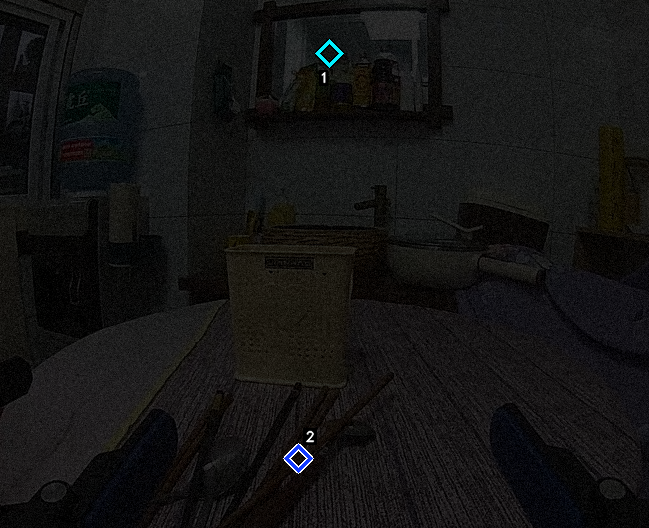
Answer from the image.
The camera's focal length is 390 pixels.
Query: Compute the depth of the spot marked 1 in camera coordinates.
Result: 140.0 cm
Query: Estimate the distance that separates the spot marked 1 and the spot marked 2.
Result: 150.0 cm
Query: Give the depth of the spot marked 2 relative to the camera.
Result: 27.0 cm
